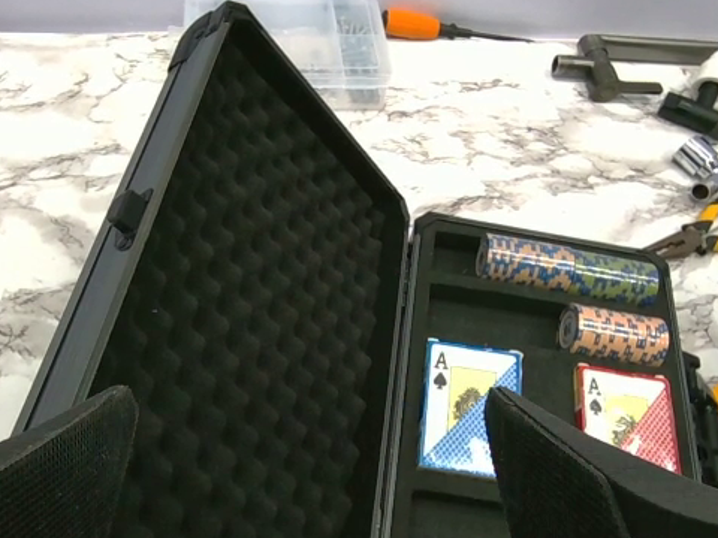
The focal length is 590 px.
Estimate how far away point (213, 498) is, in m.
0.303
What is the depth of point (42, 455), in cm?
10.3
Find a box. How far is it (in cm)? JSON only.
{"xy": [328, 30], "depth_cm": 60.7}
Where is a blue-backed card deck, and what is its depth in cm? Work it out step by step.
Pixel: (461, 371)
Opposite edges: (458, 470), (477, 346)
Span in the image = √((477 − 458)² + (470 − 346)²) = 125 px
Physical span ≈ 8.8 cm
Distance from the camera = focal length × physical span / span in the image = 590 × 8.8 / 125 = 41.5 cm
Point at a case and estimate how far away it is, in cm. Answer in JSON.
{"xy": [262, 292], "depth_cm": 34.4}
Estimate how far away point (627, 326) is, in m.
0.417
